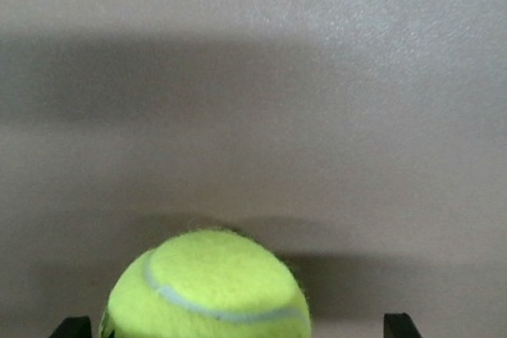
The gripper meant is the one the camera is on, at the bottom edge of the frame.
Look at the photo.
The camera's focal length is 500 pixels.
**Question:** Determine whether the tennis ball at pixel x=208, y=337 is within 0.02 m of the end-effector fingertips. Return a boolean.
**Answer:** false

